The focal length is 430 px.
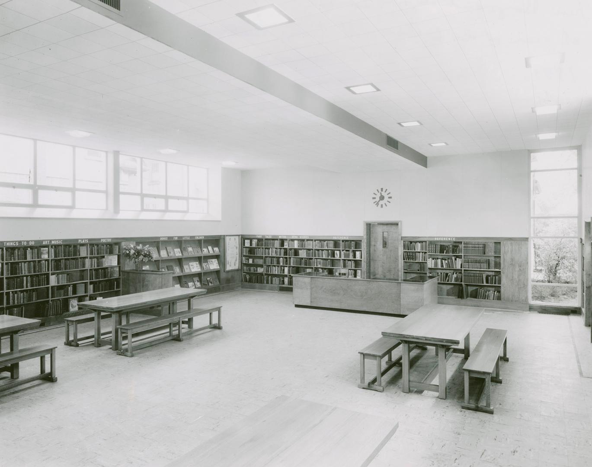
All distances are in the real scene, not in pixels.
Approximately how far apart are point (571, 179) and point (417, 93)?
592 centimetres

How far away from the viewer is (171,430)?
3857 millimetres

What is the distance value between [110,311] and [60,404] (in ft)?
6.15

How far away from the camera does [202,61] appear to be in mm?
4070

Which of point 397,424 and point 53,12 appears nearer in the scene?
point 397,424

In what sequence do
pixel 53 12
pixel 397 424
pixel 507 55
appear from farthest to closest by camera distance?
pixel 507 55
pixel 53 12
pixel 397 424

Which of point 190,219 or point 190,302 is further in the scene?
point 190,219

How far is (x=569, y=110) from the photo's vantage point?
6.62 metres

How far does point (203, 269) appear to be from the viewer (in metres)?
11.8

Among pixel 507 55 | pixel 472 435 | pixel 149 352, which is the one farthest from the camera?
pixel 149 352

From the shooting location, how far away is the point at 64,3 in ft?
9.86

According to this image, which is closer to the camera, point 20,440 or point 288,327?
point 20,440

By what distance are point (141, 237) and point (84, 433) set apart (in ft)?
22.0

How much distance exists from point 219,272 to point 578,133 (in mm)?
9272

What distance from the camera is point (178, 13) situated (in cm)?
369

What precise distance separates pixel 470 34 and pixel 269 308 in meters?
7.27

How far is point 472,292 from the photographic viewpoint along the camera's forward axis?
33.3ft

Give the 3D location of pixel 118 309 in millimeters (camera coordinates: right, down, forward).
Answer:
(-2541, 1088, 6121)

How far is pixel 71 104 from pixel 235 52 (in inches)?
105

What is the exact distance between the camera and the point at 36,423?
4.00 meters

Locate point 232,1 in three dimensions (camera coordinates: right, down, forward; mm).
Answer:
(-518, -1880, 3455)

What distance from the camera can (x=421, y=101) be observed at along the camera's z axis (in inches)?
243

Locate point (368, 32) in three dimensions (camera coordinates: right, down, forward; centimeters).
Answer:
(68, -188, 399)
